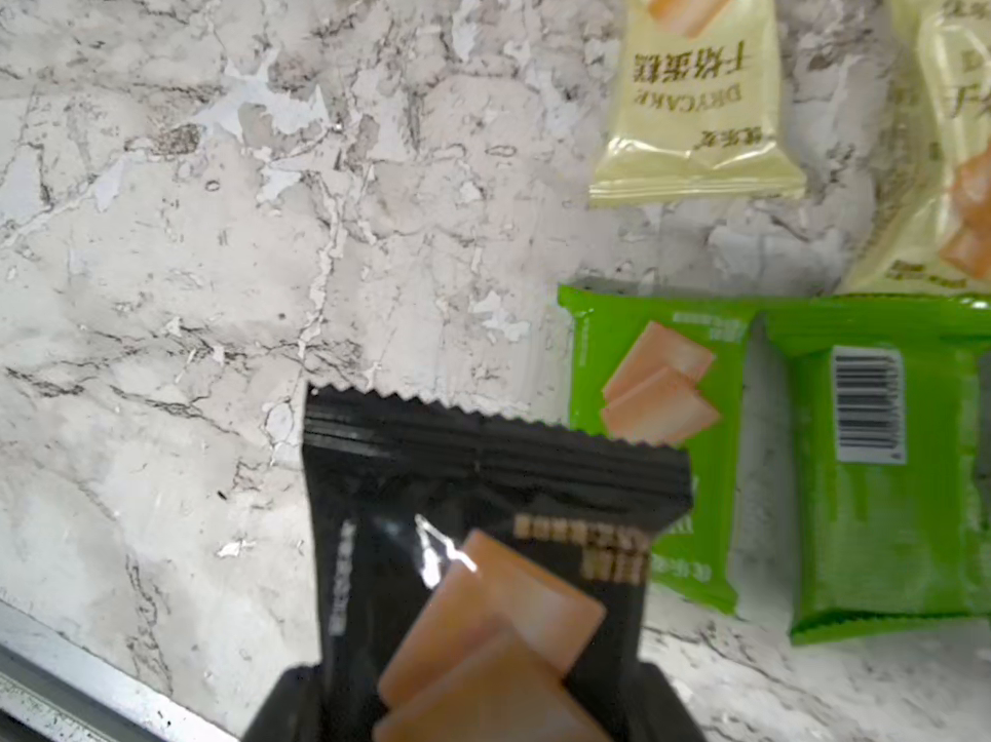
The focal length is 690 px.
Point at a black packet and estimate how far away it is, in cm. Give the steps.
Pixel: (422, 475)
Edge pixels: (321, 664), (634, 664)
Apparent size = 634 - 321 = 313 px
Actual size: about 3.7 cm
Depth = focal length * actual size / apparent size = 690 * 3.7 / 313 = 8.2 cm
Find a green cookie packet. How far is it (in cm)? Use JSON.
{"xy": [881, 356], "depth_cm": 16.5}
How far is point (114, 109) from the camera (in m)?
0.23
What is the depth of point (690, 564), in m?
0.18
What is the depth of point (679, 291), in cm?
19.5
